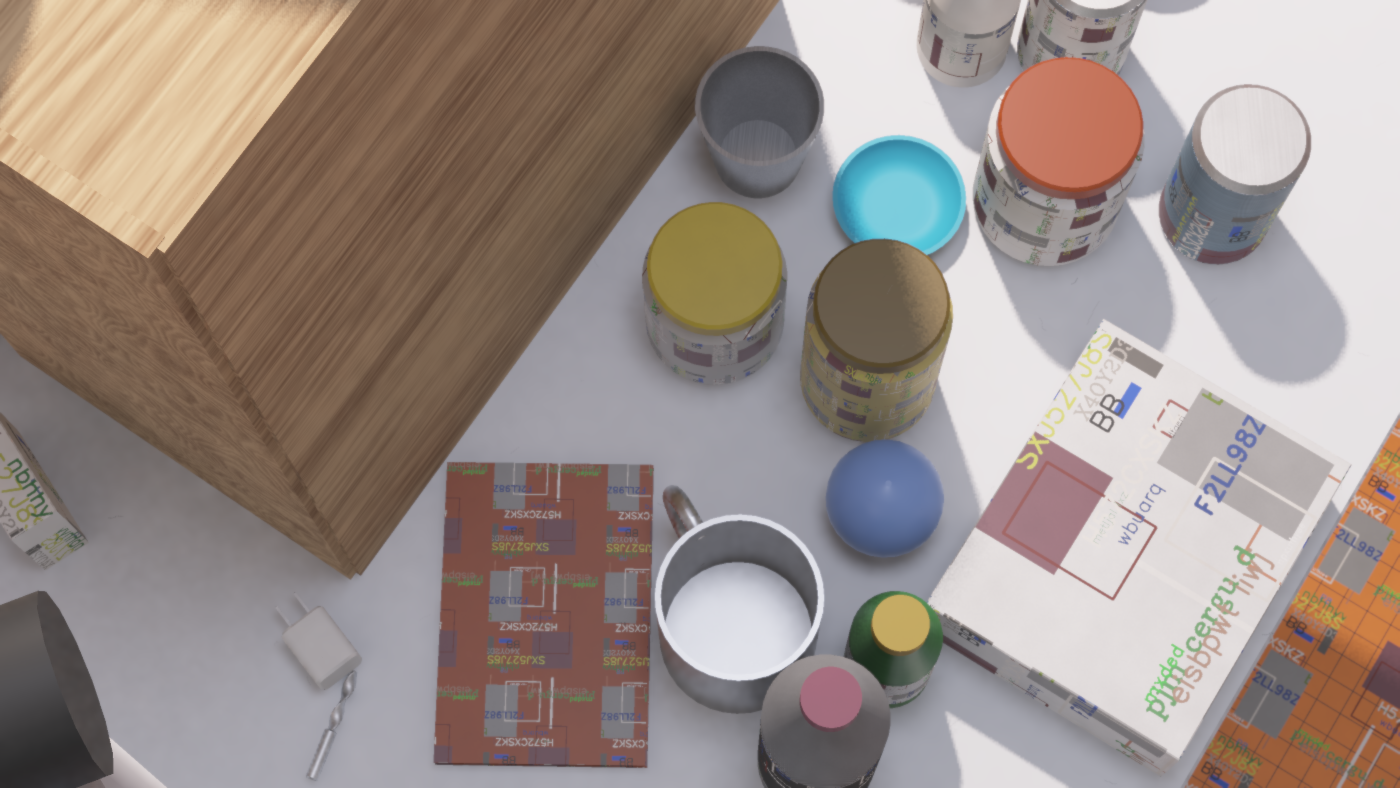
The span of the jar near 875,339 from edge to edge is 0.08 m.
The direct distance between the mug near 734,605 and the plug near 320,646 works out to 0.23 m.
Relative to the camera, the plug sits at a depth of 1.42 m.
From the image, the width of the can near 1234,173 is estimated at 0.06 m.
